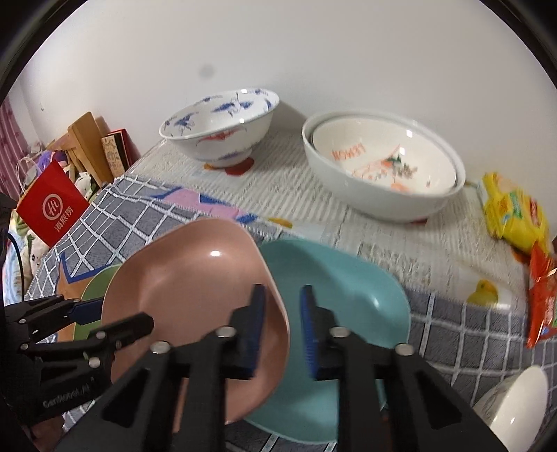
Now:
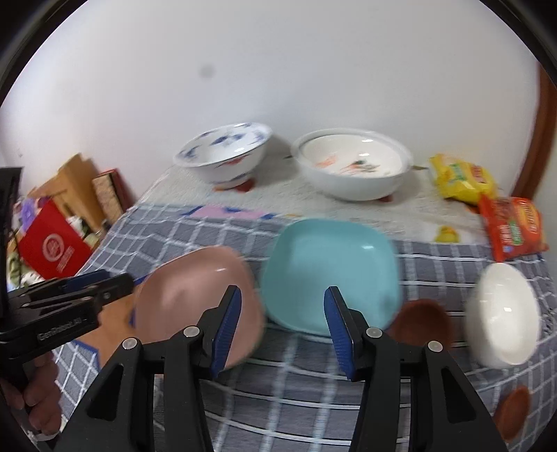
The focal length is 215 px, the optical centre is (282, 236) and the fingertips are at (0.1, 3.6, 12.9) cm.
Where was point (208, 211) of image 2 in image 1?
[181, 197]
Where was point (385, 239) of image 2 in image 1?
[402, 289]
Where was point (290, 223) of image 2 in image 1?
[272, 236]
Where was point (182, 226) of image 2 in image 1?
[149, 212]
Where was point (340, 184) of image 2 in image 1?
[358, 191]
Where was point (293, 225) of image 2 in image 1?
[275, 241]
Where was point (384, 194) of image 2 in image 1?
[417, 216]
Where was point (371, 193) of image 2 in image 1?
[400, 212]
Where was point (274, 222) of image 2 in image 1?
[251, 229]
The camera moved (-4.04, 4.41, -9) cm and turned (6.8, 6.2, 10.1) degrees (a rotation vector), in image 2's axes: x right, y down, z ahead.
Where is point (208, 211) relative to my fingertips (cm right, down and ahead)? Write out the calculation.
Match in image 1: (181, 197)
Lens distortion: too large to triangulate
Estimated depth ≈ 32.4 cm
Right of the camera ≈ -11.8 cm
Down from the camera ≈ -4.0 cm
Offset = (right, down, depth) − fingertips = (-11.8, -4.0, 32.4) − (0.1, 3.6, 12.9) = (-11.9, -7.6, 19.5) cm
Would the fingertips close on that exact spot? no
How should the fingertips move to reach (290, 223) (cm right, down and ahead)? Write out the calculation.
Match in image 1: (272, 236)
Lens distortion: small
With the camera's turn undone = (272, 236) rotated by (-6.8, -6.2, -10.1) degrees = (251, 266)
Shift in y = 266 − 223 = 43 px
Pixels from centre = 266 − 236 = 30 px
Depth = (focal length × move down − pixels from centre × move ahead) / shift = (215 × 4.41 − 30 × (-9)) / 43 = (948.15 − (-270)) / 43 = 1218.15 / 43 = 28.3 cm
Right of the camera = (x − centre x) × depth / focal length = (290 − 282) × 28.3 / 215 = 1.1 cm
Down from the camera = (y − centre y) × depth / focal length = (223 − 236) × 28.3 / 215 = -1.7 cm
Offset = (right, down, depth) − fingertips = (1.1, -1.7, 28.3) − (0.1, 3.6, 12.9) = (1.0, -5.3, 15.4) cm
Would the fingertips close on that exact spot? no
